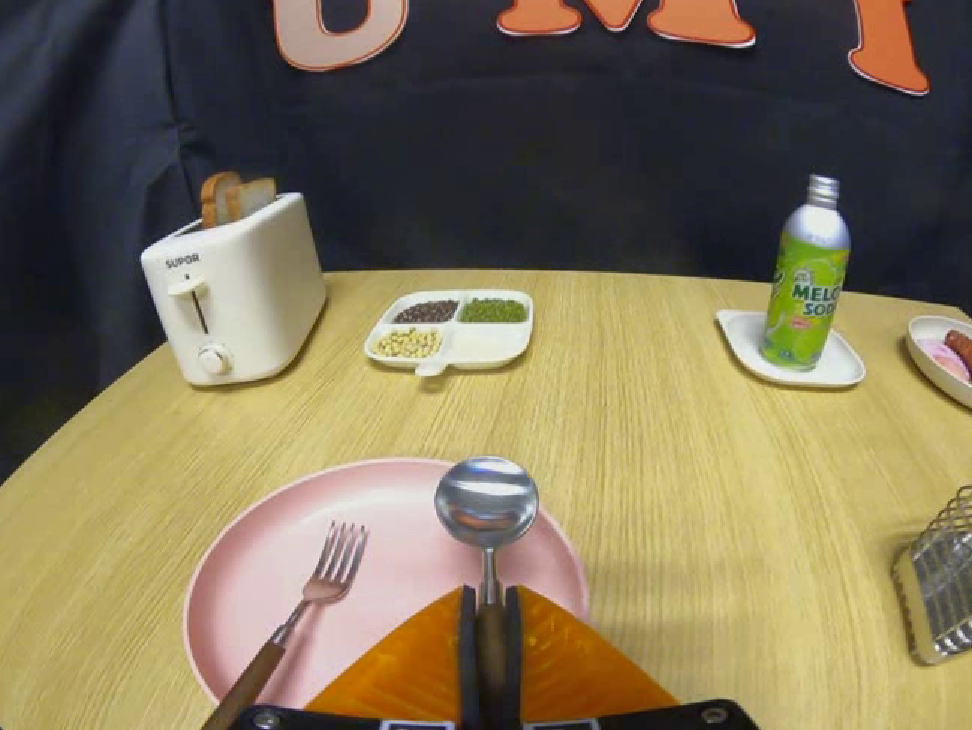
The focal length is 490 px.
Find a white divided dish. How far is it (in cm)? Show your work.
Pixel: (451, 330)
Edges: (369, 337), (532, 328)
Span in the image = √((532 - 369)² + (337 - 328)²) = 163 px
Actual span ≈ 16.4 cm
Distance from the camera = focal length × actual span / span in the image = 490 × 16.4 / 163 = 49.3 cm
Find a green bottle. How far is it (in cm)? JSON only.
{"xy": [808, 276], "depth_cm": 33.5}
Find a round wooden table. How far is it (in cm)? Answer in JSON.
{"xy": [688, 505], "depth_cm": 28.0}
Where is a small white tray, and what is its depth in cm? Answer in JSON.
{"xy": [833, 367], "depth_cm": 38.9}
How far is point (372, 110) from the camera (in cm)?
63.3
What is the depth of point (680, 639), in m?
0.201
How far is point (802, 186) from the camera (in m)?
0.547
